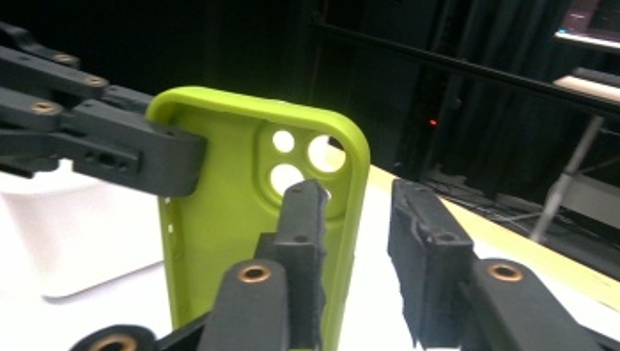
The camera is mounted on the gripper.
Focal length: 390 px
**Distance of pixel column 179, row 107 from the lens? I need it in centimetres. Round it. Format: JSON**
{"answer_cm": 13}

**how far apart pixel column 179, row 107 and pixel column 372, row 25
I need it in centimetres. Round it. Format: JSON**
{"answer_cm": 165}

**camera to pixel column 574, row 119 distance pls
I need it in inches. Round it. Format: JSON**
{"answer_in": 69}

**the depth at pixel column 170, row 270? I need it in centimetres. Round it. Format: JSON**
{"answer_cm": 15}

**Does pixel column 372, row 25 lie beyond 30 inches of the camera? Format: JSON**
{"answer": true}

